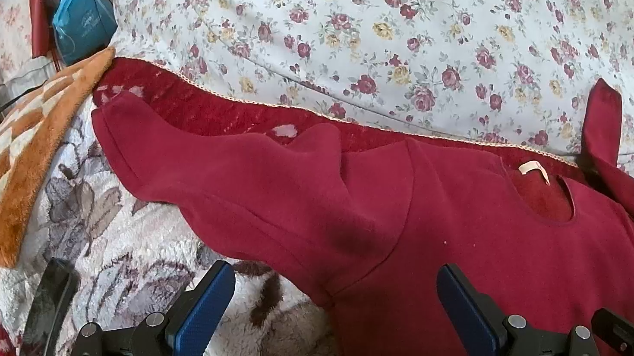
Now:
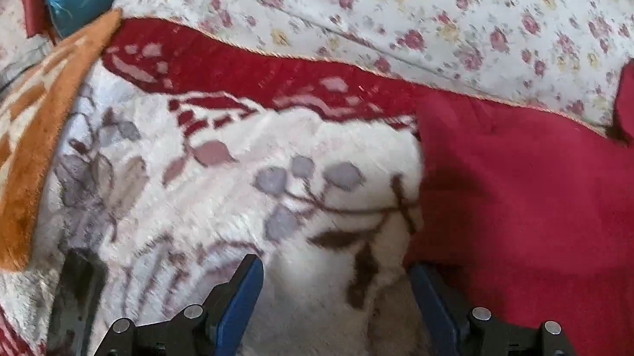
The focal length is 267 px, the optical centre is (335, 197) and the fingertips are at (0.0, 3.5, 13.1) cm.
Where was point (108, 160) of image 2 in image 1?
[91, 186]
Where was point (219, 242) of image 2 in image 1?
[159, 261]
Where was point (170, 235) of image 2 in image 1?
[130, 255]
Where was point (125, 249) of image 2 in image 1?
[95, 263]
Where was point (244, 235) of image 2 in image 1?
[179, 257]
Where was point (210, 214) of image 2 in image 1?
[161, 240]
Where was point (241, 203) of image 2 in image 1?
[182, 232]
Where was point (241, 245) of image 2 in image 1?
[174, 265]
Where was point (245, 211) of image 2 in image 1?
[183, 239]
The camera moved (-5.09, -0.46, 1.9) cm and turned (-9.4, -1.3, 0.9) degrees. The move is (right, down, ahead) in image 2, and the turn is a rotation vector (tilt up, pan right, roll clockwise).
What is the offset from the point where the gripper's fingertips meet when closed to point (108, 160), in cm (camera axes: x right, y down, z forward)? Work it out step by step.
Match in image 1: (91, 186)
Lens distortion: too large to triangulate
Estimated depth ≈ 19.8 cm
Right of the camera ≈ -23.4 cm
Down from the camera ≈ -3.9 cm
From the fingertips = (right, down, depth) - fingertips = (-23.4, -3.9, 19.8) - (0.0, 3.5, 13.1) = (-23.4, -7.4, 6.7) cm
Would closing now pinch that exact spot? no
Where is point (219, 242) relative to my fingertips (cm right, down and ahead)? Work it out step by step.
Match in image 1: (159, 261)
Lens distortion: too large to triangulate
Estimated depth ≈ 13.8 cm
Right of the camera ≈ -6.6 cm
Down from the camera ≈ 2.5 cm
From the fingertips = (right, down, depth) - fingertips = (-6.6, 2.5, 13.8) - (0.0, 3.5, 13.1) = (-6.6, -1.0, 0.7) cm
Would closing now pinch that exact spot? no
